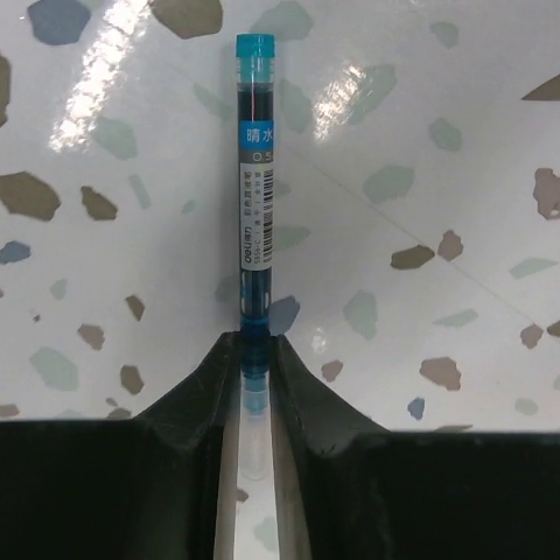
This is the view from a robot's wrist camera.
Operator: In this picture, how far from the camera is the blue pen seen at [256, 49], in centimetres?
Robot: 11.3 cm
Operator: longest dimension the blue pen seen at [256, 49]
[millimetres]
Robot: 86 mm
